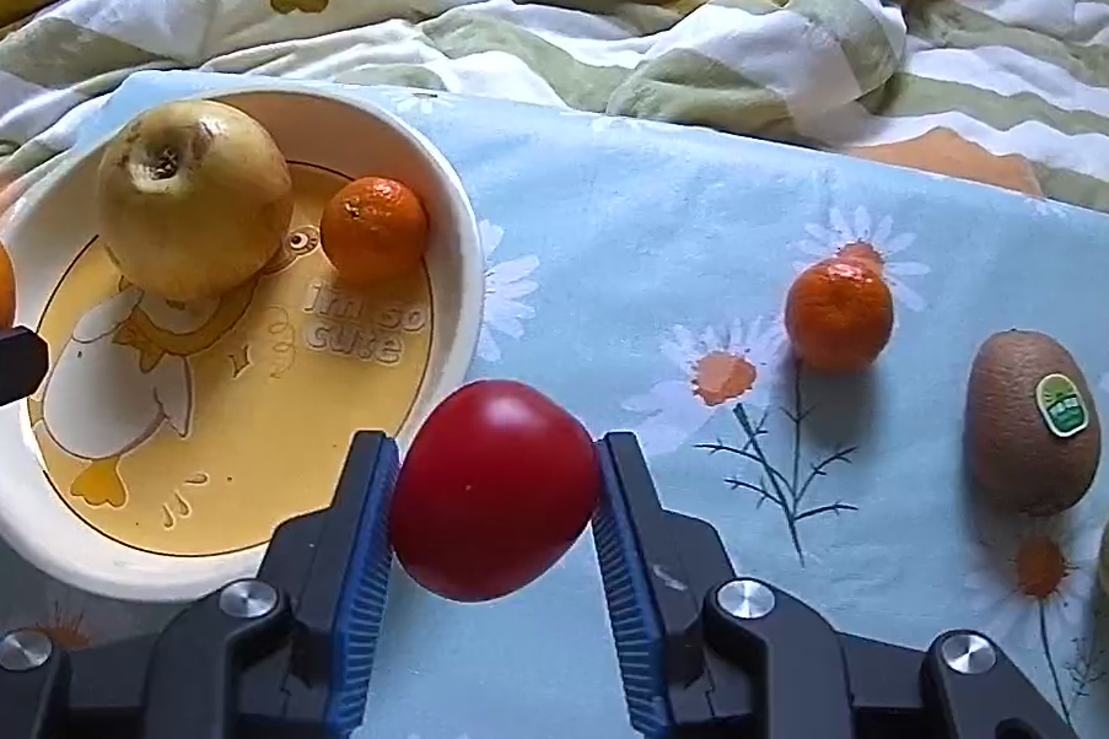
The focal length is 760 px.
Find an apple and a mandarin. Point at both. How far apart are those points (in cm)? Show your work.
Apple: pixel (193, 195), depth ≈ 22.9 cm
Mandarin: pixel (372, 228), depth ≈ 24.4 cm
Gap across the image ≈ 5.8 cm
Depth gap = 24.4 - 22.9 = 1.5 cm
Distance = sqrt(gap across the image^2 + depth gap^2) = sqrt(5.8^2 + 1.5^2) = 6.0 cm
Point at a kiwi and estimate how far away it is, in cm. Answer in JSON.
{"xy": [1031, 421], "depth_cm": 18.3}
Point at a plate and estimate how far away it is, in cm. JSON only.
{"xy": [20, 497], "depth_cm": 20.8}
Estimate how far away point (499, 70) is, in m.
0.559
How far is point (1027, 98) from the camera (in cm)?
53.9
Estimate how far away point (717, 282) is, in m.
0.262
